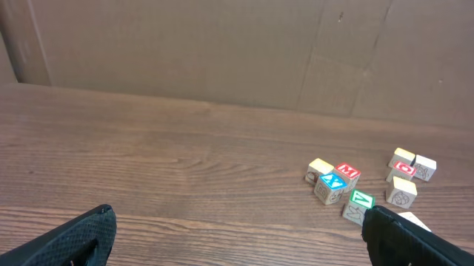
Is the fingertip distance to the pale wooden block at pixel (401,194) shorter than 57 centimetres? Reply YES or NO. YES
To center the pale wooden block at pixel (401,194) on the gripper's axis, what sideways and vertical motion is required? right 23.8 centimetres, down 16.1 centimetres
